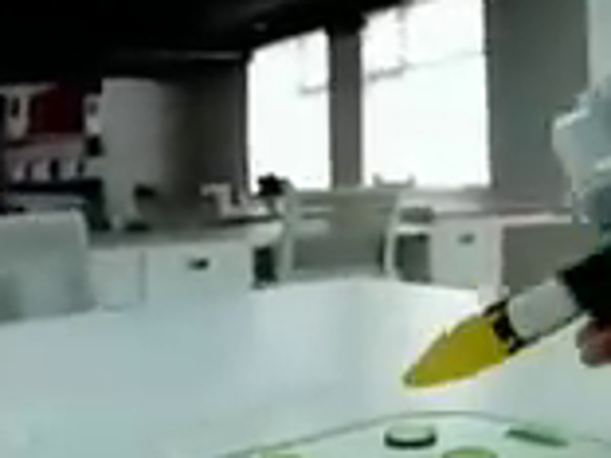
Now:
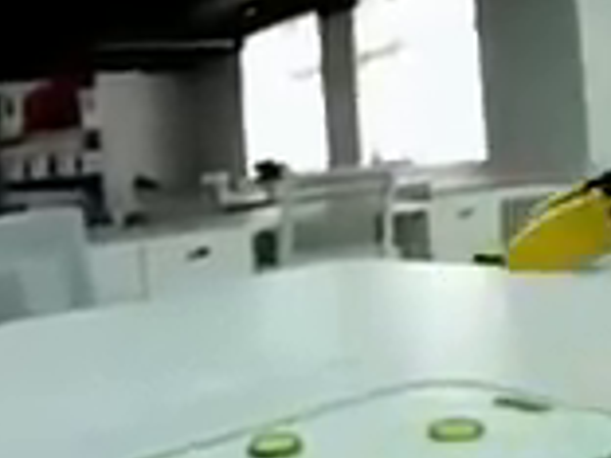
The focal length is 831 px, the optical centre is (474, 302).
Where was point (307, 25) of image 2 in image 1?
[315, 42]
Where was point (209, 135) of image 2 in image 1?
[212, 146]
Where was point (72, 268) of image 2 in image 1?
[71, 272]
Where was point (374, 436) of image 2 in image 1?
out of view
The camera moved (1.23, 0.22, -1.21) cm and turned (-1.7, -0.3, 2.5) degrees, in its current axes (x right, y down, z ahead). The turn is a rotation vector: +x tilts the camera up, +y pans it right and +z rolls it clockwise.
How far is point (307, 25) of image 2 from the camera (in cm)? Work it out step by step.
Match in image 1: (315, 42)
Lens distortion: too large to triangulate
Depth: about 577.0 cm
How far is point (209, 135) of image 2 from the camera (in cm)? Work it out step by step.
Match in image 1: (212, 146)
Lens distortion: too large to triangulate
Depth: about 597.2 cm
